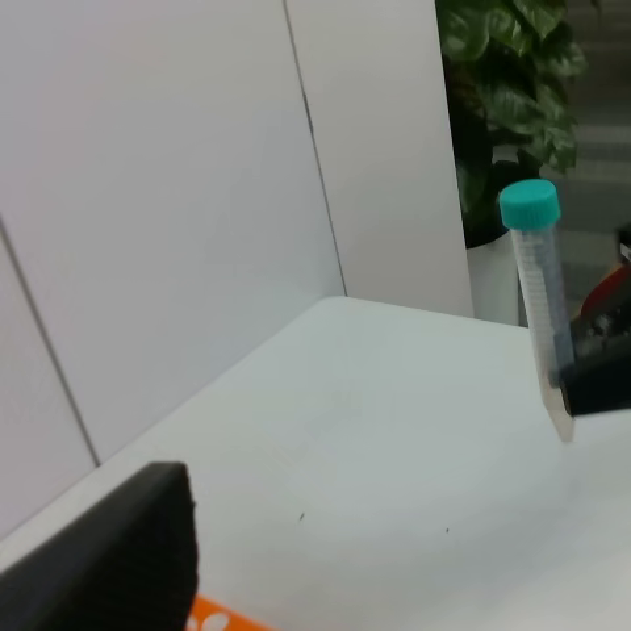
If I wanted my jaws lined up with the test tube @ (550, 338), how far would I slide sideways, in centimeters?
Right 4 cm.

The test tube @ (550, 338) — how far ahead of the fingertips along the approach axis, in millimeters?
167 mm.

